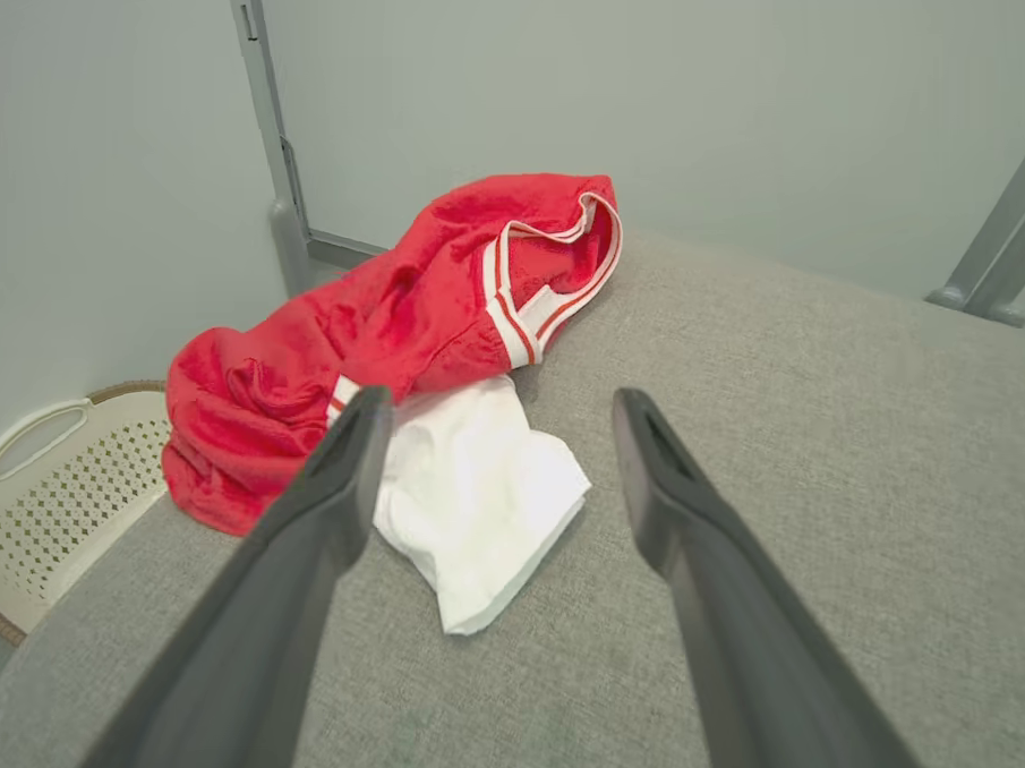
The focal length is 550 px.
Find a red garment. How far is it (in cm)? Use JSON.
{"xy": [447, 310], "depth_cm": 26.0}
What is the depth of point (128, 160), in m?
0.548
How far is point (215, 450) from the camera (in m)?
0.244
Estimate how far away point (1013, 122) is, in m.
0.525
